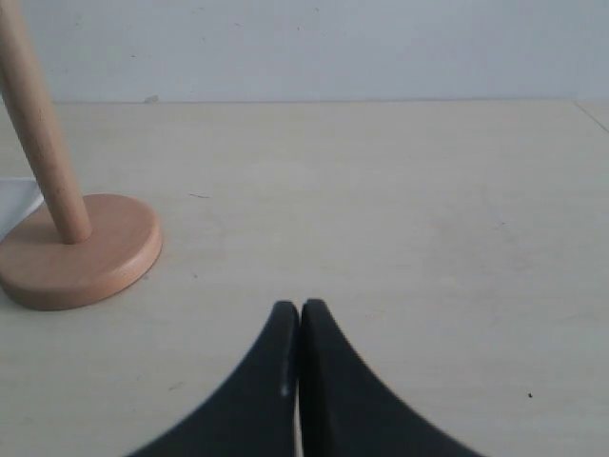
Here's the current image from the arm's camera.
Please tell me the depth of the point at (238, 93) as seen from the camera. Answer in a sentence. The camera is 67.2 centimeters from the point at (238, 93).
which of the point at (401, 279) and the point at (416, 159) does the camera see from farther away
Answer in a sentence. I think the point at (416, 159).
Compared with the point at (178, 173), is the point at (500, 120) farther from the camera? yes
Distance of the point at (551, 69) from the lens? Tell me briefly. Close to 64.6 centimeters.
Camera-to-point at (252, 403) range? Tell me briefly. 7.2 centimeters or so.
